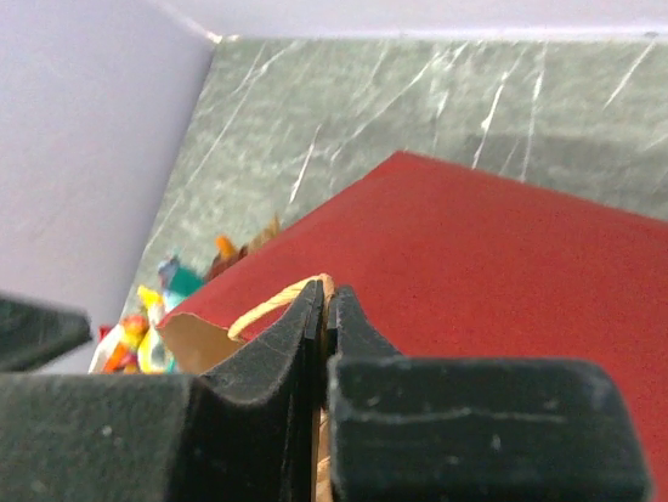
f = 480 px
measured depth of the spot at (490, 271)	9.2 inches.
distance from camera to the spot at (581, 92)	16.8 inches.
measured depth of the spot at (405, 242)	9.9 inches.
the spot at (117, 122) vs the spot at (307, 20) closest	The spot at (307, 20).
the spot at (405, 220) distance from lens	10.5 inches.
the spot at (120, 333) observed depth	21.5 inches.
